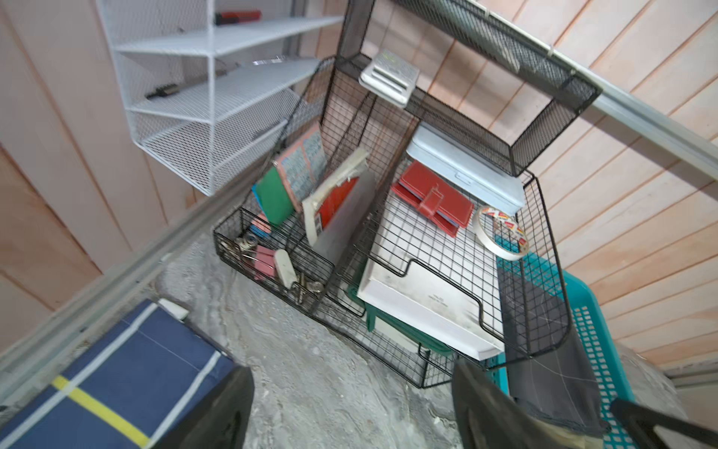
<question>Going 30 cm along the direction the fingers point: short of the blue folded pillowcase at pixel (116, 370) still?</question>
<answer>no</answer>
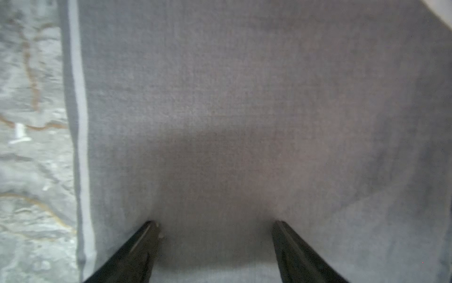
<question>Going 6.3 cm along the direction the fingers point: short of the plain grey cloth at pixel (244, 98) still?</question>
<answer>no</answer>
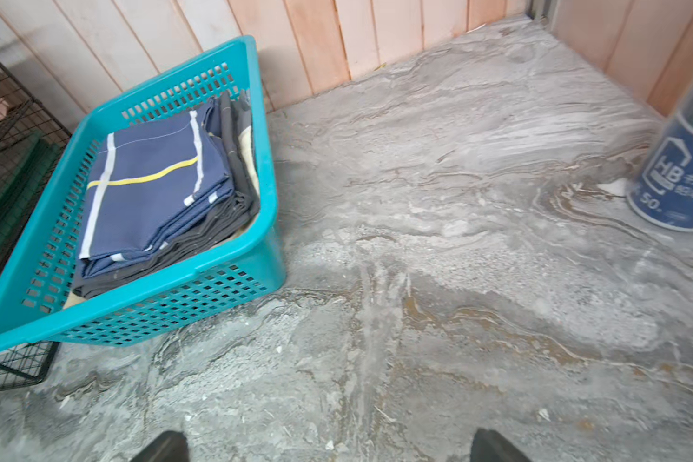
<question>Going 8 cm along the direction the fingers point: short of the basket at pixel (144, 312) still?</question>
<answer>yes</answer>
